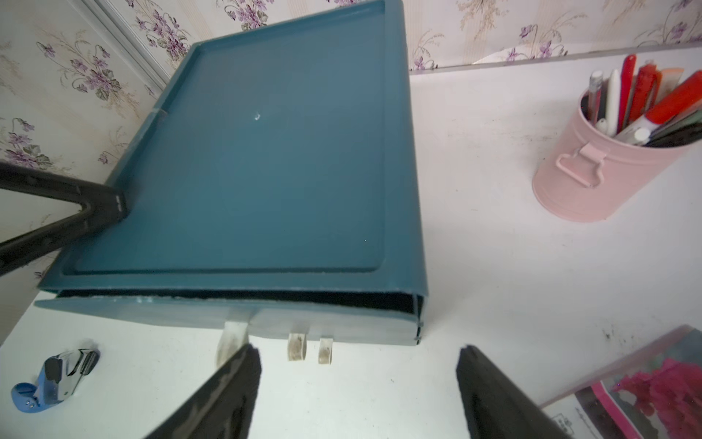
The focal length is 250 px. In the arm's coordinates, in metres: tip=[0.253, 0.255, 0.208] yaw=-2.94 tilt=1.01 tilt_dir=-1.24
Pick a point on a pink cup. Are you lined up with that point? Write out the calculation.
Pink cup: at (592, 168)
Going straight down, the gripper lands at: (392, 370)
Gap right in the image ≈ 0.208 m
Gap up in the image ≈ 0.155 m
Image right, in the arm's axes = (cos(yaw), sin(yaw)) = (cos(-2.94), sin(-2.94)) = (-0.980, -0.200)
Image up, in the arm's axes = (-sin(yaw), cos(yaw)) = (0.200, -0.980)
Move = gap right * image right + gap up * image up = 0.208 * (-0.980, -0.200) + 0.155 * (0.200, -0.980) = (-0.173, -0.194) m
Goal = tip + move = (0.253, 0.255) + (-0.173, -0.194) = (0.080, 0.061) m
Distance to move = sqrt((-0.173)^2 + (-0.194)^2) = 0.260 m
Lined up (within 0.02 m)? 0.260 >= 0.02, so no
